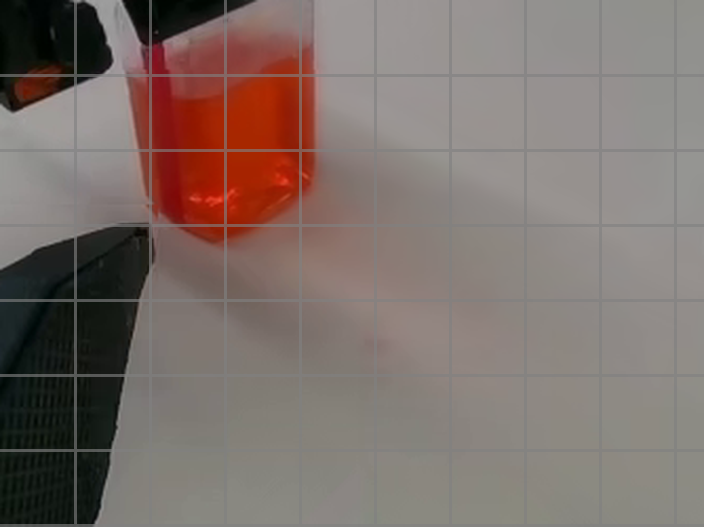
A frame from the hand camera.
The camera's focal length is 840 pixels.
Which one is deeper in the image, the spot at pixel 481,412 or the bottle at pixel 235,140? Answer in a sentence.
The bottle at pixel 235,140 is farther.

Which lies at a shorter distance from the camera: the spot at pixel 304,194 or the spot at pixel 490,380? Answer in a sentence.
The spot at pixel 490,380 is the nearer one.

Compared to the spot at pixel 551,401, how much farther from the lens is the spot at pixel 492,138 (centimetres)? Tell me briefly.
By about 10.0cm.

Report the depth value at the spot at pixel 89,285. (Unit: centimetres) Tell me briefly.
8.2cm.

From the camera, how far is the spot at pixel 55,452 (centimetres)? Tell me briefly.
Depth: 7.3cm.

